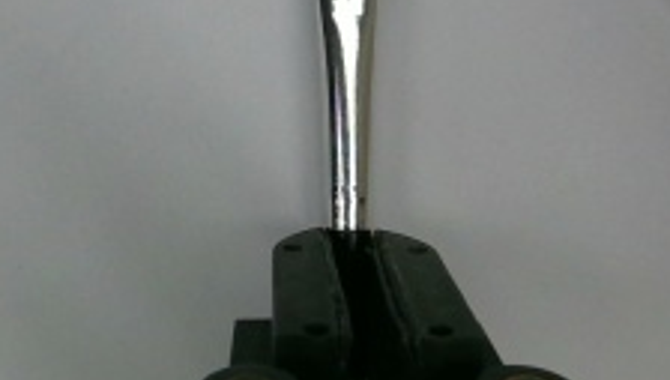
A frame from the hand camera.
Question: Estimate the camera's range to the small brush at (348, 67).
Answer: Roughly 93 millimetres.

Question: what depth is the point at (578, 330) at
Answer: About 114 millimetres.

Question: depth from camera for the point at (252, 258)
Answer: About 109 millimetres.

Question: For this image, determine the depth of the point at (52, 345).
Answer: Somewhere near 105 millimetres.

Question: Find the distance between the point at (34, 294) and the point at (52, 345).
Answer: Just about 9 millimetres.

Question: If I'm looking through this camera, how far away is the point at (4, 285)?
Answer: 105 millimetres from the camera.

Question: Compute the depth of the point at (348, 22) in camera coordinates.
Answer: Maybe 91 millimetres.

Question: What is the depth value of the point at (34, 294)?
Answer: Maybe 106 millimetres.

